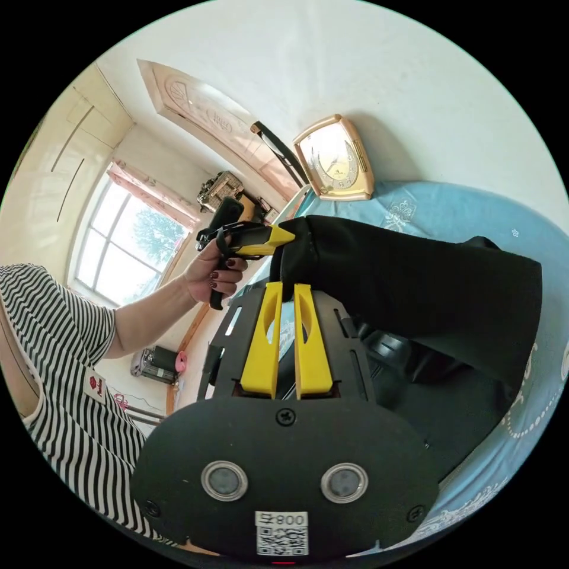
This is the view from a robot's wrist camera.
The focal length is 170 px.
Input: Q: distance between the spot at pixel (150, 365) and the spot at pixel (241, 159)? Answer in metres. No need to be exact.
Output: 5.5 m.
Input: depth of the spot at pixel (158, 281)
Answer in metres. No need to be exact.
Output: 3.6 m.
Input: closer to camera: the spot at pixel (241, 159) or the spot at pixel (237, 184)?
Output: The spot at pixel (241, 159).
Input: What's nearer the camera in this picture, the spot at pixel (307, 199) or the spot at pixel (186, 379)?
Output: The spot at pixel (307, 199).
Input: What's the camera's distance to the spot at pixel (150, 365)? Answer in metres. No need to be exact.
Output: 3.5 m.
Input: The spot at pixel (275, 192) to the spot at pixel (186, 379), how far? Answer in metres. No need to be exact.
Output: 4.7 m.
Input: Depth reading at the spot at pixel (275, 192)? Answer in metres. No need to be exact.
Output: 2.5 m.
